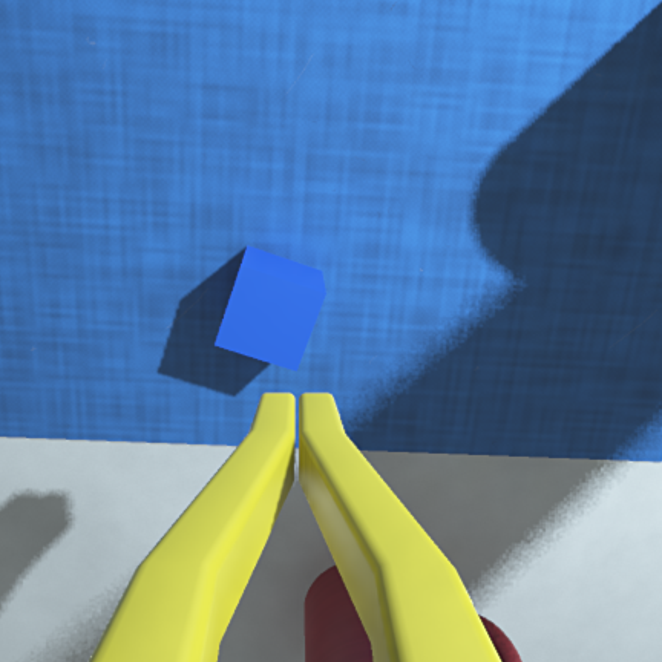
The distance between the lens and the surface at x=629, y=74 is 27.4 cm.
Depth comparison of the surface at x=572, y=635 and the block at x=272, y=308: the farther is the surface at x=572, y=635.
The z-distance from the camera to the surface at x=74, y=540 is 34.1 cm.
